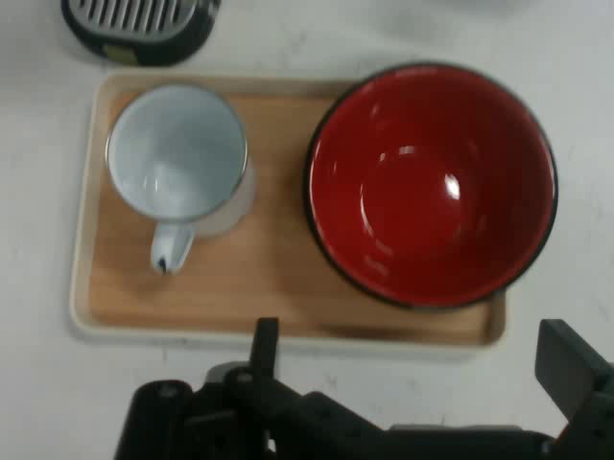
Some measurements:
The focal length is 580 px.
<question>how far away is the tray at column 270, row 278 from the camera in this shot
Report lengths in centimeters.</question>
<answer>Approximately 42 centimeters.</answer>
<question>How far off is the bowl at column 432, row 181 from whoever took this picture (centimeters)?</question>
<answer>Approximately 42 centimeters.</answer>
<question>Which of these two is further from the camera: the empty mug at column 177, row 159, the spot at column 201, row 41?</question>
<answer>The spot at column 201, row 41.</answer>
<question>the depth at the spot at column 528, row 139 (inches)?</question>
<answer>Approximately 15 inches.</answer>
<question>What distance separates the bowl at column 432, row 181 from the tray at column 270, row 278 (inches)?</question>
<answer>Approximately 5 inches.</answer>
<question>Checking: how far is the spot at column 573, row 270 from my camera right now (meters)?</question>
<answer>Approximately 0.42 meters.</answer>
